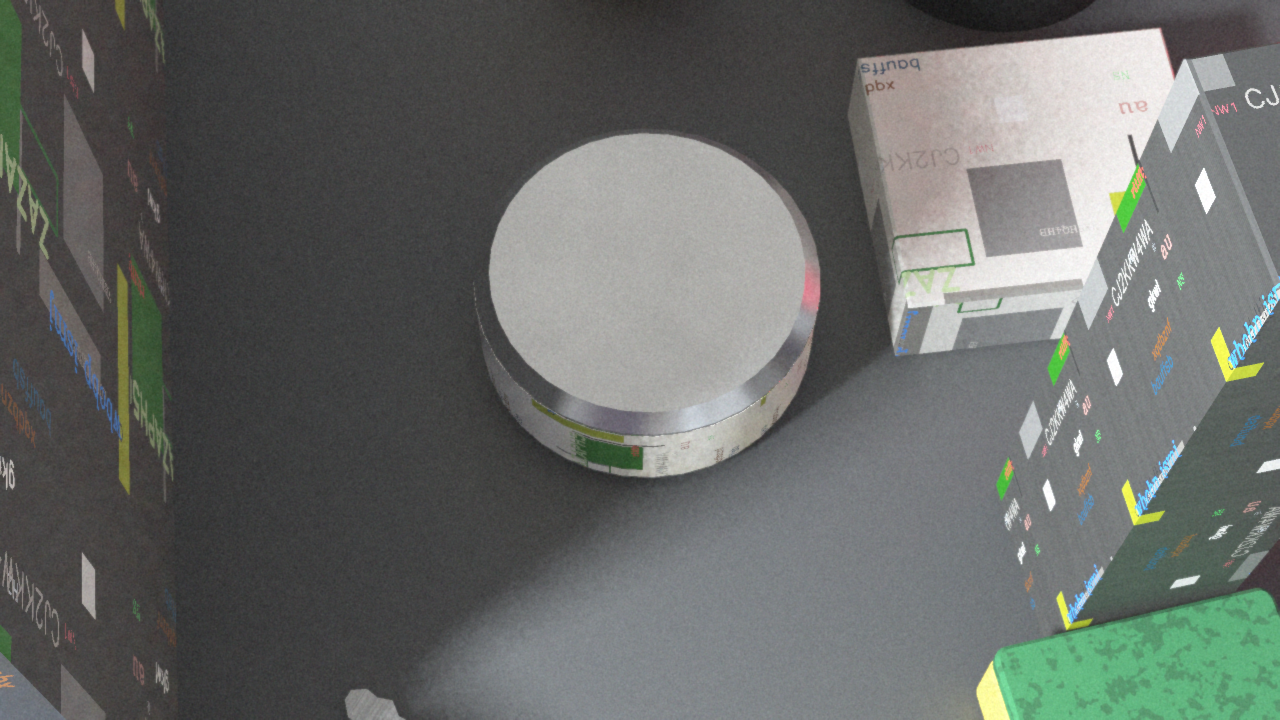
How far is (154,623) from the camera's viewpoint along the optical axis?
1.471ft

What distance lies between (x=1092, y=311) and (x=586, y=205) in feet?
0.470

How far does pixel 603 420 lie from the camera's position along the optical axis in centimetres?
46.2

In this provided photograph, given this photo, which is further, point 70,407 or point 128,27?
point 128,27

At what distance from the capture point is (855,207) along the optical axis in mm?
525

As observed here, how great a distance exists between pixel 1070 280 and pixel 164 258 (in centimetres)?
23.2

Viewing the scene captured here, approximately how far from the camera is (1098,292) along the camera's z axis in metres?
0.384

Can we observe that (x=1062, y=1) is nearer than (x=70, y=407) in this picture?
No

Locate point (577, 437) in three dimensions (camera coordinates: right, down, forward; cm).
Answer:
(-1.5, 1.9, 47.3)

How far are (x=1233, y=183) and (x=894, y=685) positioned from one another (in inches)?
7.59

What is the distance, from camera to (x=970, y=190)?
49.4 centimetres

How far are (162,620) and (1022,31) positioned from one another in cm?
28.2

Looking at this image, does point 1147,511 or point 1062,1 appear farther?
point 1062,1

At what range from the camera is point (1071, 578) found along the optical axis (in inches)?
17.26

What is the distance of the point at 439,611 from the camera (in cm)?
47.6

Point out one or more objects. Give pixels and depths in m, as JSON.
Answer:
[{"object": "box", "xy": [999, 178], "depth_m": 0.496}]

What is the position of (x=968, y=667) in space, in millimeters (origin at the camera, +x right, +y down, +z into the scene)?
(79, 74, 470)

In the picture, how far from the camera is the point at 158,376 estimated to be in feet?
1.593
